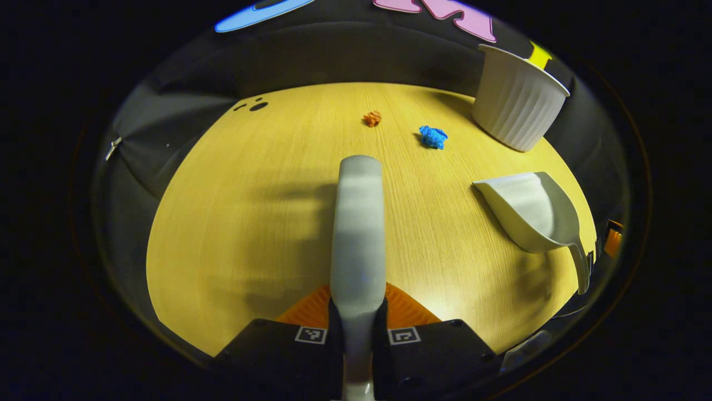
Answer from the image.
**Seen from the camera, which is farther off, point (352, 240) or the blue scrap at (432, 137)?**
The blue scrap at (432, 137).

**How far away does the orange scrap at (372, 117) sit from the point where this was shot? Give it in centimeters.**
Approximately 27.3 centimeters.

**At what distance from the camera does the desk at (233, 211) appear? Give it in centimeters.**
Approximately 18.8 centimeters.

